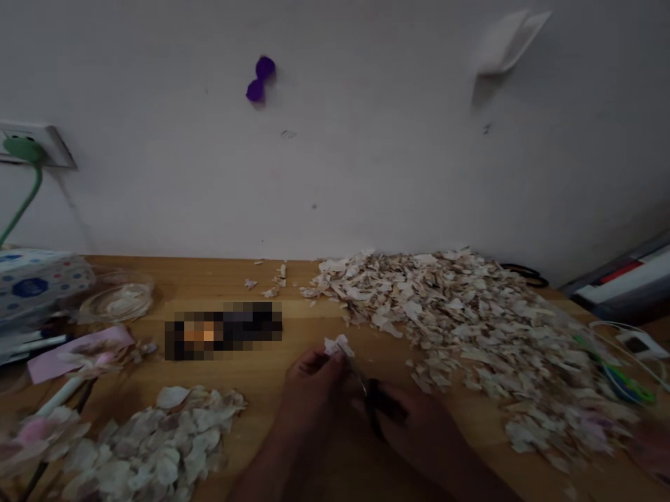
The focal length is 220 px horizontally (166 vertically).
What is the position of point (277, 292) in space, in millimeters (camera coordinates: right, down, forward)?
(-117, 112, 435)

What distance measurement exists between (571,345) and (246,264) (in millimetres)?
648

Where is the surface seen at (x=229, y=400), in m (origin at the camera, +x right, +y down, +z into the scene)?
(-0.132, 0.247, 0.260)

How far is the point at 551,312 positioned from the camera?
1.605 ft

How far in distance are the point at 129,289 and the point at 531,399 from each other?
2.171 ft

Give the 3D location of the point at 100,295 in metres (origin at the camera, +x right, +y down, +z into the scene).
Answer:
(-0.395, 0.101, 0.318)

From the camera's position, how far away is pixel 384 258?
1.911 feet

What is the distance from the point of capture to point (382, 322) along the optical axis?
0.42m

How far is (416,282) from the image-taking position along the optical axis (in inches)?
20.07

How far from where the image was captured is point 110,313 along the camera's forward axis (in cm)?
31.0

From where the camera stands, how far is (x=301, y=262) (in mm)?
534

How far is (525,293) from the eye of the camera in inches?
20.73

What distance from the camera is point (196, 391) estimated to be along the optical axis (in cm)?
25.7

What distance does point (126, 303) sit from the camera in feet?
1.07
